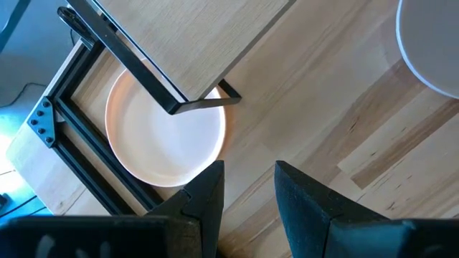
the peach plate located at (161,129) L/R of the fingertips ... left
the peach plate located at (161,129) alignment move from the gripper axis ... left: 11.6 cm; down: 6.1 cm
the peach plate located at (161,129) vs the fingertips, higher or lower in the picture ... higher
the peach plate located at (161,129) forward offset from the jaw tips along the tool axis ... 23.3 cm
